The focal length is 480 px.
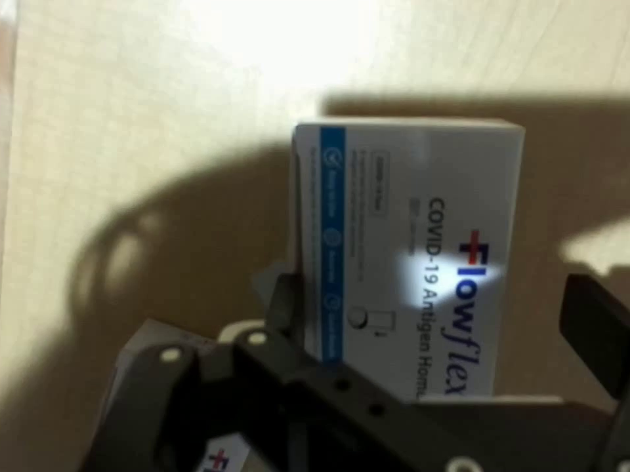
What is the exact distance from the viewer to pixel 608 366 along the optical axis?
0.421 feet

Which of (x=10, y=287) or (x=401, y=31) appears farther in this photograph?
(x=10, y=287)

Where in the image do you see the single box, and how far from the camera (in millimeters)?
[226,452], 211 millimeters

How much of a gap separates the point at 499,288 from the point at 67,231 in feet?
0.593

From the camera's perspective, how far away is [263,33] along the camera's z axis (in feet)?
0.611

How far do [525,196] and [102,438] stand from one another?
6.86 inches

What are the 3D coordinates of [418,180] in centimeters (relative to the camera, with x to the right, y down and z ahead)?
(3.1, -1.7, 14.2)

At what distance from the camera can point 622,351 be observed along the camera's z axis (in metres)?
0.123

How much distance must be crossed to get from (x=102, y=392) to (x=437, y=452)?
21.4 cm

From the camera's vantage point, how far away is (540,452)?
0.266 feet

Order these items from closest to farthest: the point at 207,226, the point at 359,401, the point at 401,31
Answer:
the point at 359,401 < the point at 401,31 < the point at 207,226

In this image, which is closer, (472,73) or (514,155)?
(514,155)

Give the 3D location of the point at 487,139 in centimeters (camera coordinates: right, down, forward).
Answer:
(5.0, -2.8, 13.7)

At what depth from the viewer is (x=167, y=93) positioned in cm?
19.6

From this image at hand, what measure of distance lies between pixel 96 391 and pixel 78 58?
154mm

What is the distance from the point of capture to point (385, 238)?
0.484 ft

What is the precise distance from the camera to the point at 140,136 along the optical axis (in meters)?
0.202

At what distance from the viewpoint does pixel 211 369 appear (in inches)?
4.46
